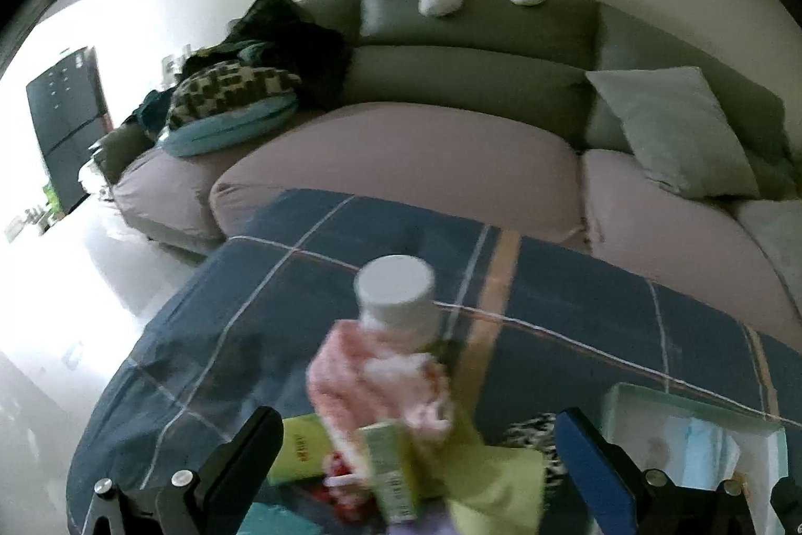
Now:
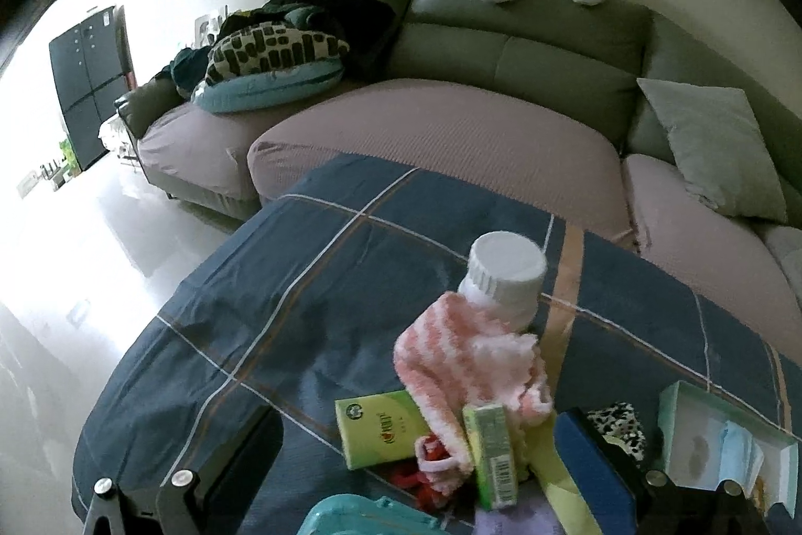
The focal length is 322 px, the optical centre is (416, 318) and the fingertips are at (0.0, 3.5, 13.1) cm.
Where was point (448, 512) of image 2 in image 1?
[368, 525]
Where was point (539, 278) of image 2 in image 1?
[424, 298]
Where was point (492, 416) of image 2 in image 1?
[377, 435]
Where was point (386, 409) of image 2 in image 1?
[301, 430]
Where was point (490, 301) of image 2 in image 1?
[378, 325]
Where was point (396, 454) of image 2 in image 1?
[311, 471]
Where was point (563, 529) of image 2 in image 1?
out of view
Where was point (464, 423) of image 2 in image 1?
[361, 442]
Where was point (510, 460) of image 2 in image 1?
[405, 476]
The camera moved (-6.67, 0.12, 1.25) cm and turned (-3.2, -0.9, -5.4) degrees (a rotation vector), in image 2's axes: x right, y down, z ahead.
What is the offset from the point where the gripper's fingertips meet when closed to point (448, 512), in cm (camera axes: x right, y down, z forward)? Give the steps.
Match in image 1: (368, 525)
Lens distortion: too large to triangulate
Depth by eye ≈ 19.0 cm
Right of the camera ≈ 2.2 cm
Down from the camera ≈ 13.2 cm
Offset = (right, down, depth) - fingertips = (2.2, 13.2, 19.0) - (0.0, 3.5, 13.1) = (2.2, 9.7, 5.9) cm
Between the fingers? no
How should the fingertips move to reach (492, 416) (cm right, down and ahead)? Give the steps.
Match in image 1: (377, 435)
Lens distortion: small
With the camera's turn undone = (377, 435) rotated by (3.2, 0.9, 5.4) degrees = (373, 411)
Disparity in x = 373 - 492 = -119 px
Pixels from centre = 373 - 416 = -43 px
Depth = (focal length · move right - pixels from centre · move ahead) / disparity = (322 · (-6.67) - (-43) · 1.25) / (-119) = (-2147.74 - (-53.75)) / (-119) = -2093.99 / (-119) = 17.6 cm
Right of the camera ≈ 4.4 cm
Down from the camera ≈ 5.6 cm
Offset = (right, down, depth) - fingertips = (4.4, 5.6, 17.6) - (0.0, 3.5, 13.1) = (4.4, 2.1, 4.5) cm
Between the fingers? no
